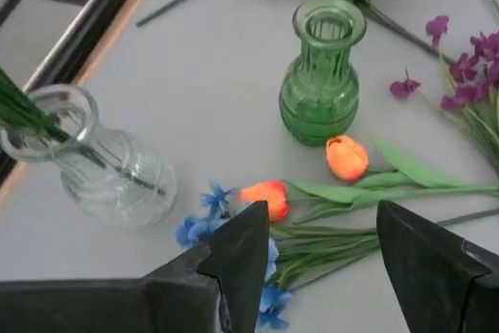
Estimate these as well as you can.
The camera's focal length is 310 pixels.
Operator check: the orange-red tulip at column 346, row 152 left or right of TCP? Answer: Going by the photo, right.
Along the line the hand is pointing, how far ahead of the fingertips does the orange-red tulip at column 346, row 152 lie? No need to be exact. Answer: 17 cm forward.
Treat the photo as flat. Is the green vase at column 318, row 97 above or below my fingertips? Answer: The green vase at column 318, row 97 appears above the fingertips in the photo.
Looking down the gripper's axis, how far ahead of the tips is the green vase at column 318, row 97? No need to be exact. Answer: Close to 15 cm.
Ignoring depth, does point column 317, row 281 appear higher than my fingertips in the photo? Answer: No.
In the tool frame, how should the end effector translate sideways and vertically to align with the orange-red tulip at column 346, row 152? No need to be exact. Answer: The gripper should go 4 cm right and 3 cm down.
